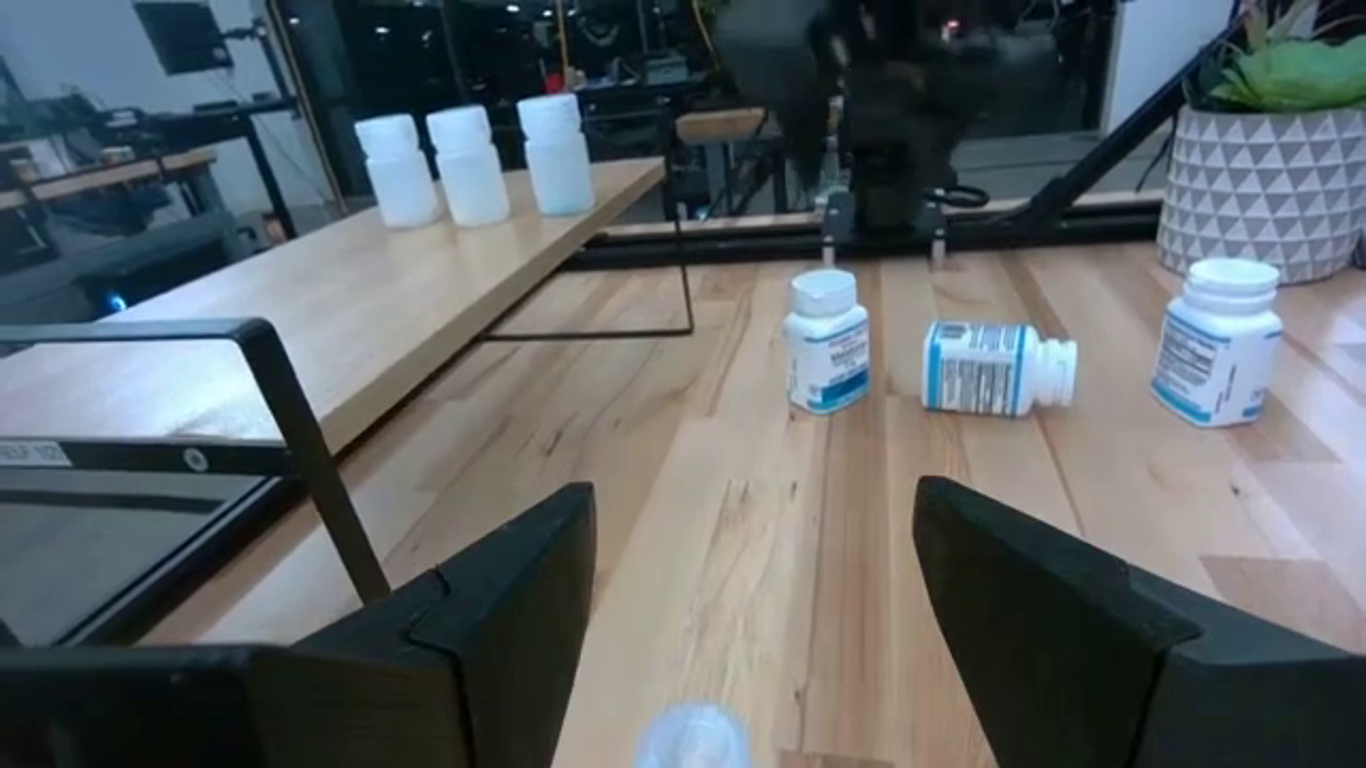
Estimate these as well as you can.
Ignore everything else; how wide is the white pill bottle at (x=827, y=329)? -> 0.051 m
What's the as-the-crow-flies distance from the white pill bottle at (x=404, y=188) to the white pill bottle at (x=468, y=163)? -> 0.052 m
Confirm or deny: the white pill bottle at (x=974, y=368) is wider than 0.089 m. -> no
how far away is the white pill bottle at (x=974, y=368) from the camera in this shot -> 0.409 m
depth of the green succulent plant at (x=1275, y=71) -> 0.491 m
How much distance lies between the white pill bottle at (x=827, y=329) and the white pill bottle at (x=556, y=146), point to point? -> 0.190 m
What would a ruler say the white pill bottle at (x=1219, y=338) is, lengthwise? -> 0.091 m
